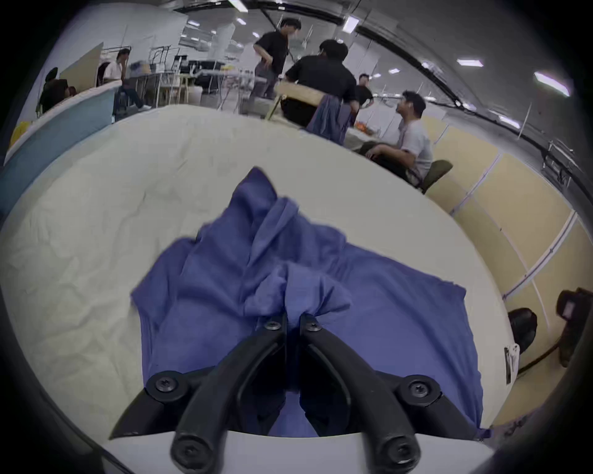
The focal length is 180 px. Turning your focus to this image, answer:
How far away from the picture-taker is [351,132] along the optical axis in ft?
5.27

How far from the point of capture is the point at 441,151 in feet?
5.09

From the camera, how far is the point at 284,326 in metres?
0.09

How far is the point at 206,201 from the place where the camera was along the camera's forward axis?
225mm

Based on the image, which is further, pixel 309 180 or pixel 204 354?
pixel 309 180

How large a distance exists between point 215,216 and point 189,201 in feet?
0.16

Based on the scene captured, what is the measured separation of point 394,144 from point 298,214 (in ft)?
5.41

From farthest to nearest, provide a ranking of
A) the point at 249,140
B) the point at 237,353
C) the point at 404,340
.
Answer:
the point at 249,140, the point at 404,340, the point at 237,353

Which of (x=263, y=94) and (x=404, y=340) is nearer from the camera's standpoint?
(x=404, y=340)

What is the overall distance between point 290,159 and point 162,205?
324 millimetres

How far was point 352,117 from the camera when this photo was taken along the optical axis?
1011mm

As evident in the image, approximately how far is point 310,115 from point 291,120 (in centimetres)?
16.2

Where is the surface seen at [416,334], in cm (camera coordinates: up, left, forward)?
(-14.1, -17.3, 19.2)

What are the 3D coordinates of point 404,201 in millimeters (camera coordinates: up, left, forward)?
(135, -392, 558)

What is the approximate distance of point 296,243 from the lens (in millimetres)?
183

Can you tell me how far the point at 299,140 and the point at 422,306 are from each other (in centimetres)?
63.1

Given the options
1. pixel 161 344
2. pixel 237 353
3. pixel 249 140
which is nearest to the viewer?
pixel 237 353

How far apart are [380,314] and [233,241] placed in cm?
19.8

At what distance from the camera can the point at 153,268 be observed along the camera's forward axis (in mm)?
134

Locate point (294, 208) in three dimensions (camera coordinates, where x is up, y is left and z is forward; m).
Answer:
(0.032, 0.003, 0.185)

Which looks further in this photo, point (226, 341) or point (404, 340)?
point (404, 340)

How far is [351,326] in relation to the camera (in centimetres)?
17.5

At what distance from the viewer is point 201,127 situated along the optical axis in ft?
1.34
